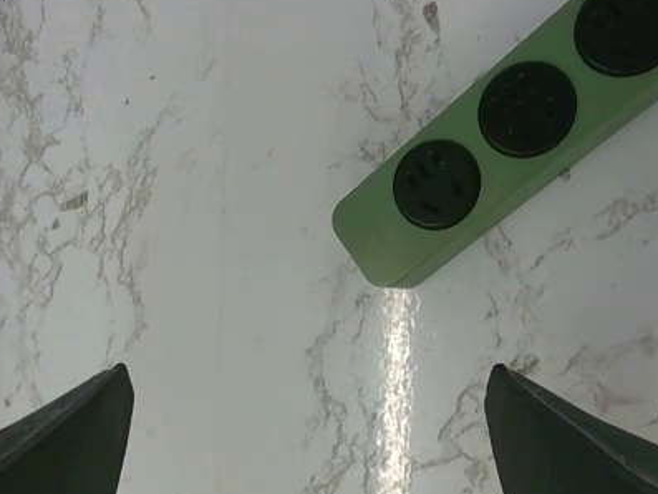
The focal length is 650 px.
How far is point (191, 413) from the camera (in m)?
0.365
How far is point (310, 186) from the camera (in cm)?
32.6
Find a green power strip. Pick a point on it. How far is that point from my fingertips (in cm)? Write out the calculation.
Where the fingertips would meet: at (306, 385), depth ≈ 14.9 cm
Green power strip: at (396, 251), depth ≈ 27.5 cm
Forward = object depth - fingertip depth = 27.5 - 14.9 = 12.6 cm
Right of the fingertips ≈ 3.7 cm
Down from the fingertips ≈ -3.9 cm
Distance = √(forward² + right² + down²) = √(12.6² + 3.7² + (-3.9)²) = 13.7 cm
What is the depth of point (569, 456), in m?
0.101
